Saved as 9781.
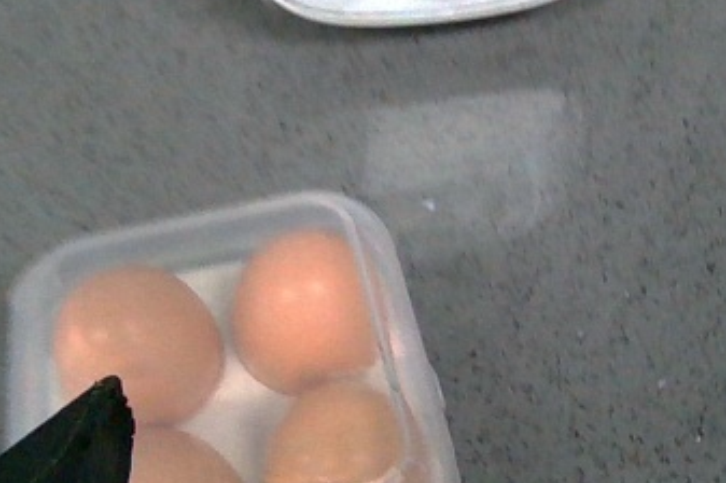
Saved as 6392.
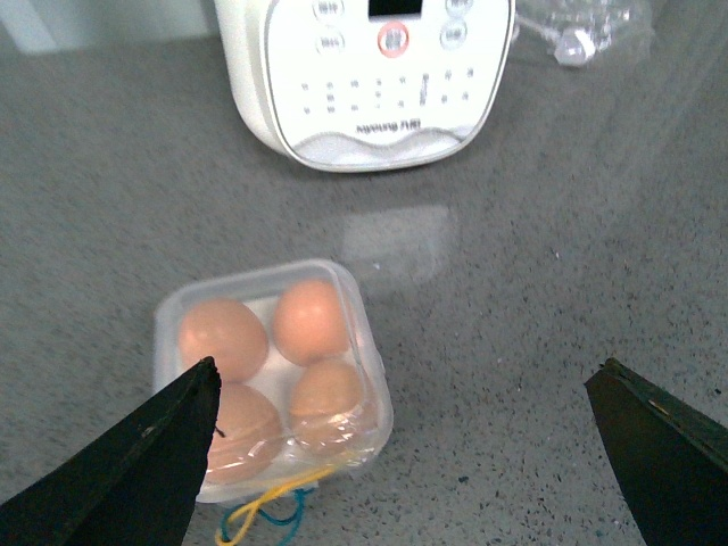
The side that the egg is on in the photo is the left.
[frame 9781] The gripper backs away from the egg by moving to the right.
